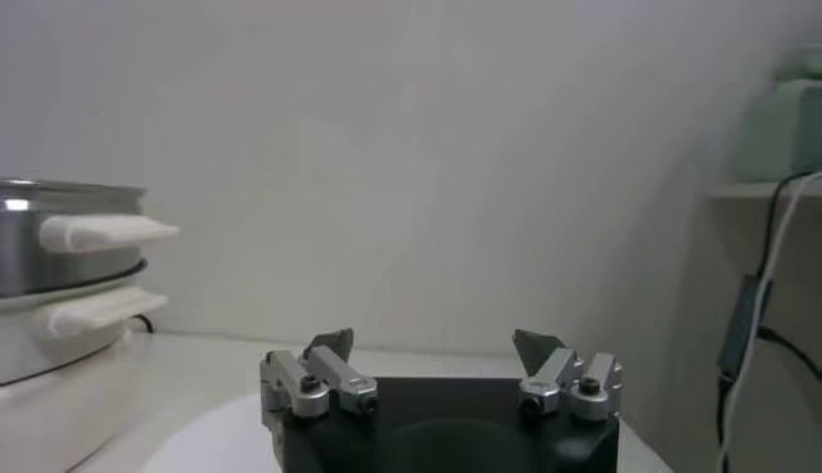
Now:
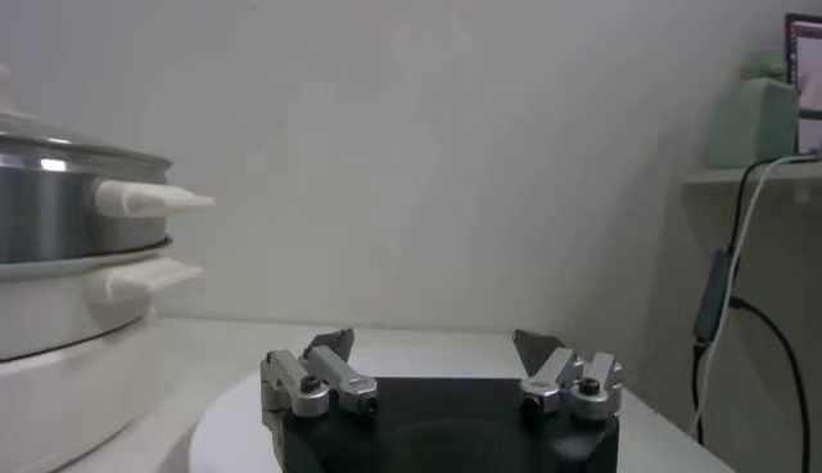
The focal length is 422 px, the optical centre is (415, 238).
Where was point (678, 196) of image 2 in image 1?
[705, 211]
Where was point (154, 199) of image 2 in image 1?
[98, 235]
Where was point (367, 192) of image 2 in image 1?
[366, 210]
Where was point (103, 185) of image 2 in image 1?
[46, 222]
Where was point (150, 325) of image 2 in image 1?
[119, 353]
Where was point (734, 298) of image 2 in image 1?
[762, 329]
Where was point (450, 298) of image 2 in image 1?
[452, 320]
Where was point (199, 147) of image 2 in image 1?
[200, 168]
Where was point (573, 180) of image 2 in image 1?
[584, 196]
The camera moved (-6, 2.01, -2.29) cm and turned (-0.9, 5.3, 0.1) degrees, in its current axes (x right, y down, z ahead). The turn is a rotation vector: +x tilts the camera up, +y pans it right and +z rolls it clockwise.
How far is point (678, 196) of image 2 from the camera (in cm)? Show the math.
In image 1: (705, 211)
Lens distortion: small
With the camera's turn undone = (705, 211) rotated by (0.9, -5.3, -0.1) degrees = (651, 206)
Parallax in x = 651 - 678 = -27 px
Pixels from centre = 651 - 415 = 236 px
Depth = (focal length · move right - pixels from centre · move ahead) / parallax = (422 · (-6) - 236 · (-2.29)) / (-27) = (-2532 - (-540.44)) / (-27) = -1991.56 / (-27) = 73.8 cm
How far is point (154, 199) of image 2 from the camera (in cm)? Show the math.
In image 1: (98, 235)
Lens distortion: small
With the camera's turn undone = (98, 235) rotated by (0.9, -5.3, -0.1) degrees = (32, 228)
Parallax in x = 32 - 154 = -122 px
Pixels from centre = 32 - 415 = -383 px
Depth = (focal length · move right - pixels from centre · move ahead) / parallax = (422 · (-6) - (-383) · (-2.29)) / (-122) = (-2532 - 877.07) / (-122) = -3409.07 / (-122) = 27.9 cm
